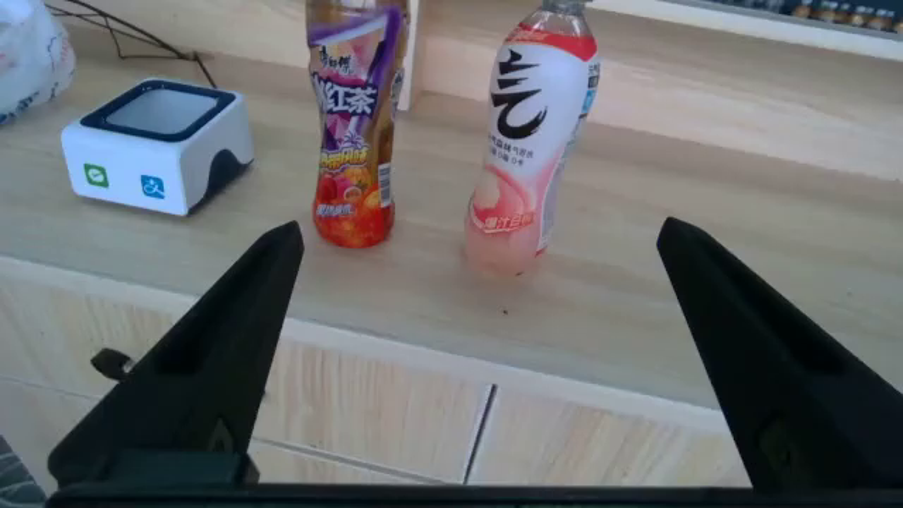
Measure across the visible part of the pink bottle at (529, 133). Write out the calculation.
Actual size: about 5.3 cm
Opposite edges: (490, 127), (574, 141)
Size in pixels = sqrt((574 - 490)^2 + (141 - 127)^2) = 85 px
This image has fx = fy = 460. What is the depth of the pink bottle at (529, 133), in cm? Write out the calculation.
Depth = focal length * actual size / size in pixels = 460 * 5.3 / 85 = 28.7 cm
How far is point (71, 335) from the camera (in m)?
0.35
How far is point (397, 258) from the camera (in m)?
0.37
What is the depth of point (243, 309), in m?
0.09
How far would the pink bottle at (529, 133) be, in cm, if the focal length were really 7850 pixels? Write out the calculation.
Depth = focal length * actual size / size in pixels = 7850 * 5.3 / 85 = 489.5 cm
